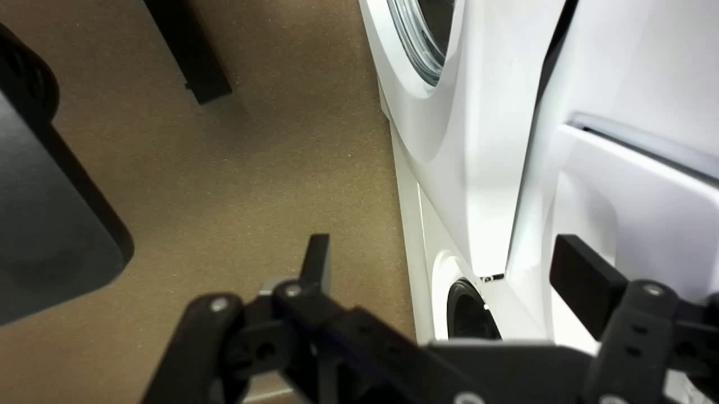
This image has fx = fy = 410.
Q: Which one is more distant from the lens: the point at (55, 344) or the point at (140, 96)?
A: point at (55, 344)
Q: How far does the point at (251, 193) lie from the point of view of this shot? (Unit: centimeters) A rough figure will do. Just the number.
A: 91
Q: Is the point at (198, 387) out past 20 cm from the camera? Write 1 for yes and 0 for no.
A: 0
